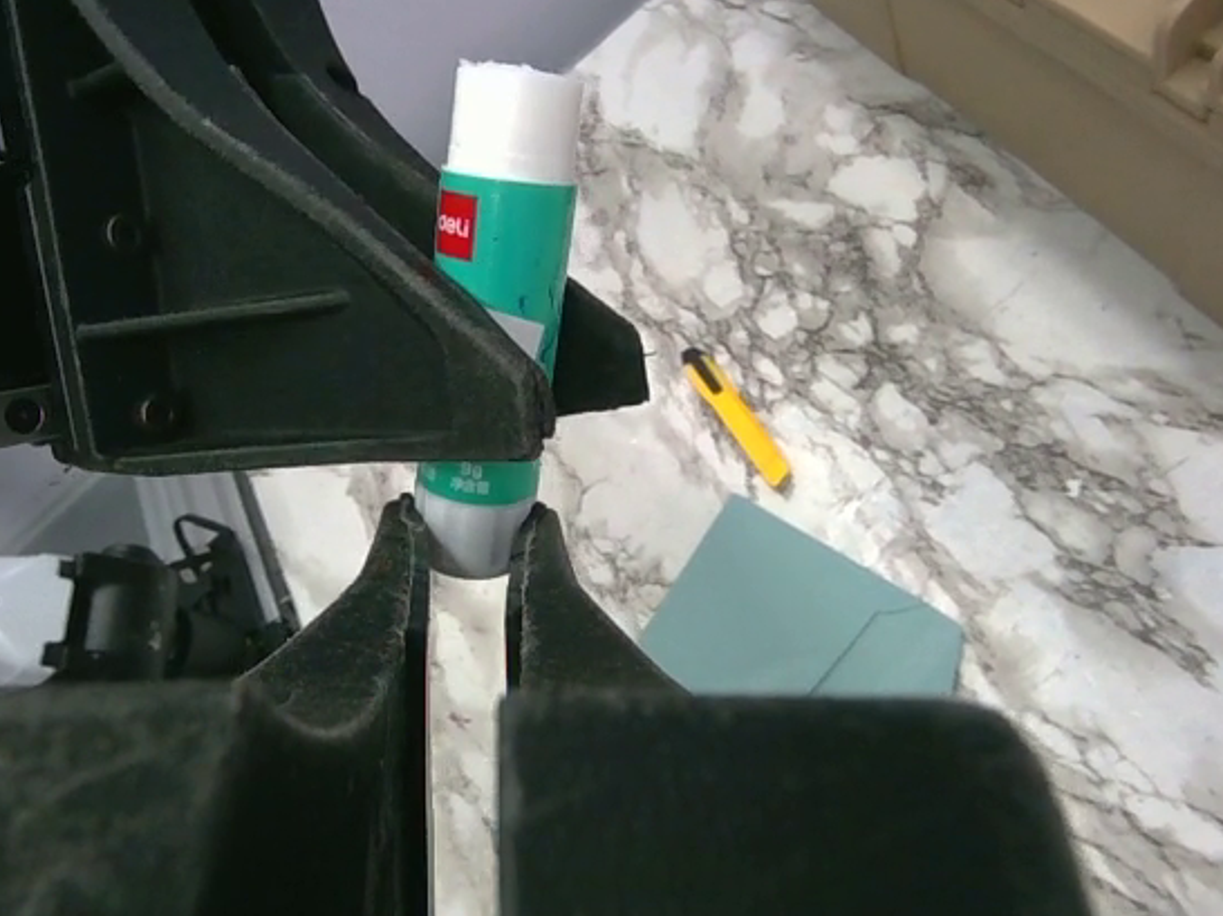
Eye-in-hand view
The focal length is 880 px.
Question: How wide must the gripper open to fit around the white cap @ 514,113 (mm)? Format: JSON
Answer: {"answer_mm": 17}

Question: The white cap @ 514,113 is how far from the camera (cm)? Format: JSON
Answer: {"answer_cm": 11.4}

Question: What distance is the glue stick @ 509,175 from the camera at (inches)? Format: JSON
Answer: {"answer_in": 4.6}

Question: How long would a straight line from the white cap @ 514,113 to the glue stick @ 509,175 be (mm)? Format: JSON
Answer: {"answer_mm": 8}

